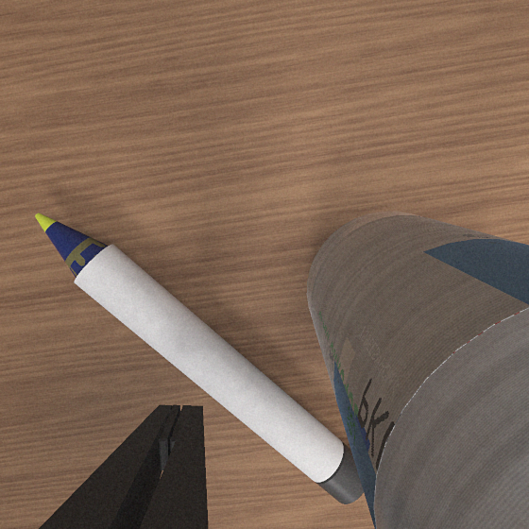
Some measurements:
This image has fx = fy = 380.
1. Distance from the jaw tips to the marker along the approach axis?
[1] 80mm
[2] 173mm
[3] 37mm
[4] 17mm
4
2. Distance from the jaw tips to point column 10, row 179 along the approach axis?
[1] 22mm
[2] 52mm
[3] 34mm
3
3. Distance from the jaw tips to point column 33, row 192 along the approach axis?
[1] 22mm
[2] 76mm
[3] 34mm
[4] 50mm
3
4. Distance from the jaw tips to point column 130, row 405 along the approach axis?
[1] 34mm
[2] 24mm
1
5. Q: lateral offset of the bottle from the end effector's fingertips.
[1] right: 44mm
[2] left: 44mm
1
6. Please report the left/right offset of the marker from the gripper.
right: 5mm
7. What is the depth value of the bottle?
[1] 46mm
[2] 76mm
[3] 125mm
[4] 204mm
1
